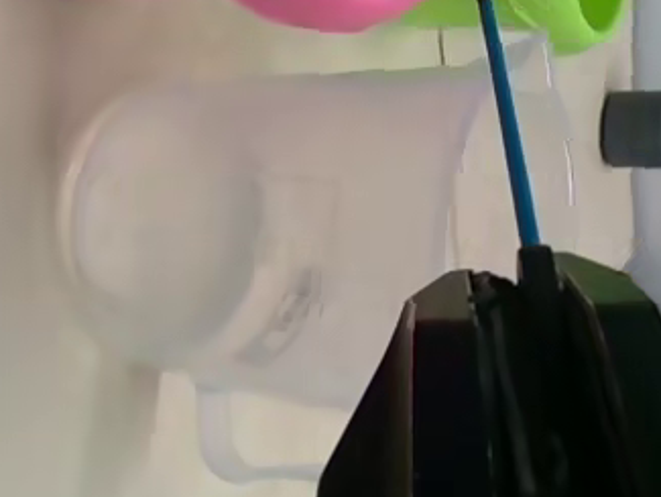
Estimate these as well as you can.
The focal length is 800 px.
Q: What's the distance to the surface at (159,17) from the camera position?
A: 215 mm
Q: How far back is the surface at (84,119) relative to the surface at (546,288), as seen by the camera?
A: 123 mm
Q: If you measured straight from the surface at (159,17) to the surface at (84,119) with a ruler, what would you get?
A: 34 mm
